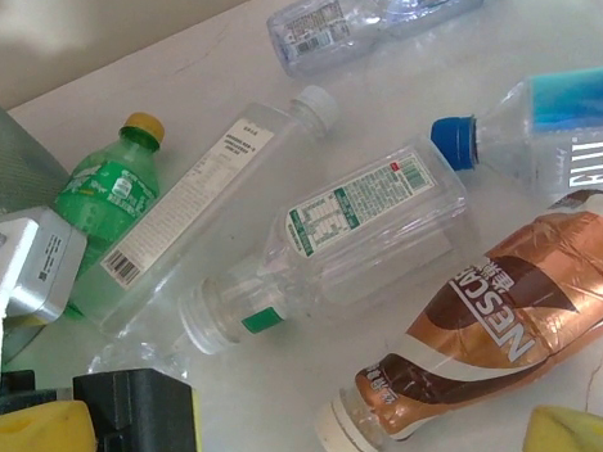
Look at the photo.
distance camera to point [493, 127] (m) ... 0.271
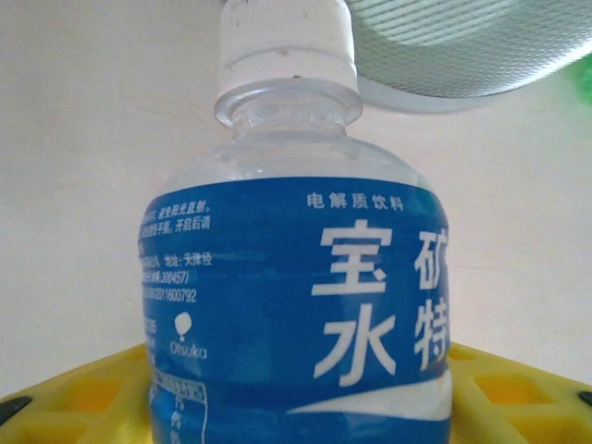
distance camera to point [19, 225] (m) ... 0.121
